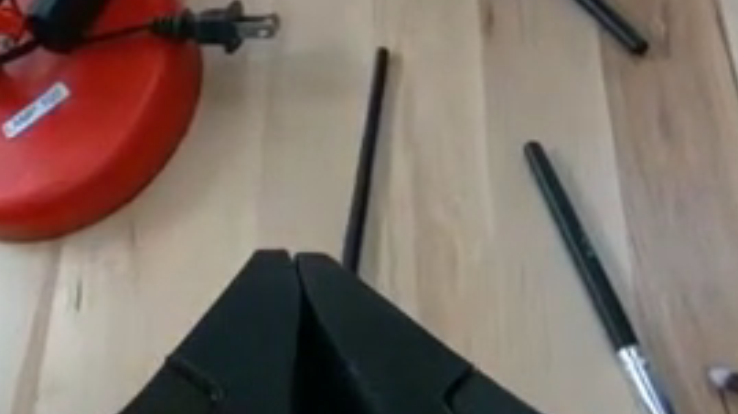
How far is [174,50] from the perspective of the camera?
0.37m

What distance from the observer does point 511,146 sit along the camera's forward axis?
1.138ft

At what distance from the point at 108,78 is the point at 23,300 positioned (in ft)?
0.33

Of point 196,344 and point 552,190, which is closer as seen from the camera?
point 196,344

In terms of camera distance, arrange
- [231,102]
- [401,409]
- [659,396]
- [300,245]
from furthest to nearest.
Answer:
[231,102], [300,245], [659,396], [401,409]

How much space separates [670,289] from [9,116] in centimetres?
26.9

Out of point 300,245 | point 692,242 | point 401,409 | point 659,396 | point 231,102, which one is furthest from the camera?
point 231,102

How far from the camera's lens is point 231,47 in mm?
363

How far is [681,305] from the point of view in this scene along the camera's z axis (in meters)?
0.31

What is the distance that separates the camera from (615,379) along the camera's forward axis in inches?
12.01

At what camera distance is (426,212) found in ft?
1.12

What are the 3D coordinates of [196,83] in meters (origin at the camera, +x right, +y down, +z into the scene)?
(-0.077, -0.055, 0.386)

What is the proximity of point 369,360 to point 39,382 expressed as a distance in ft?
0.99

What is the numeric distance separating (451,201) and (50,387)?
17.2 centimetres

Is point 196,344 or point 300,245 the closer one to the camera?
point 196,344

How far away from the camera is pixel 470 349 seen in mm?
318

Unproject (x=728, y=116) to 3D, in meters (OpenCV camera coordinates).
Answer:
(0.123, -0.033, 0.335)

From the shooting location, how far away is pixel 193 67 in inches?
15.13

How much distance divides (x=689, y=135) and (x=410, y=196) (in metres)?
0.10

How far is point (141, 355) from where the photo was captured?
34.0 cm

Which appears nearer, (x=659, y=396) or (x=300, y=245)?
(x=659, y=396)

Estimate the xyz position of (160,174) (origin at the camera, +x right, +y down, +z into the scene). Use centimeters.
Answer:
(-9.0, -1.4, 37.5)

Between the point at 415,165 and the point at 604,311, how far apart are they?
88 mm
